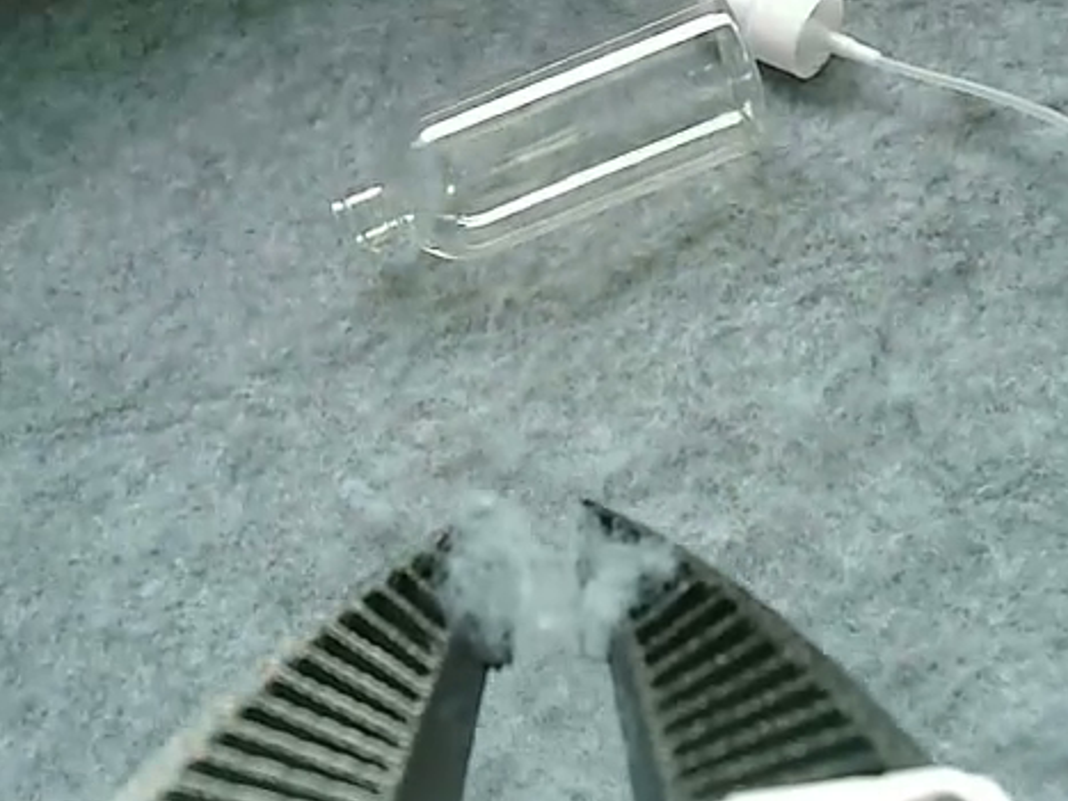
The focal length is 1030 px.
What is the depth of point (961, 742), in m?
0.202
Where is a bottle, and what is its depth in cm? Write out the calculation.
Pixel: (646, 110)
Opposite edges: (361, 246), (756, 64)
Apparent size = sqrt((756 - 361)^2 + (246 - 64)^2) = 435 px
True size ≈ 12.0 cm
Depth = focal length * true size / apparent size = 1030 * 12.0 / 435 = 28.4 cm
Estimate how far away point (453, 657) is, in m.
0.105
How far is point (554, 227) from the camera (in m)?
0.276
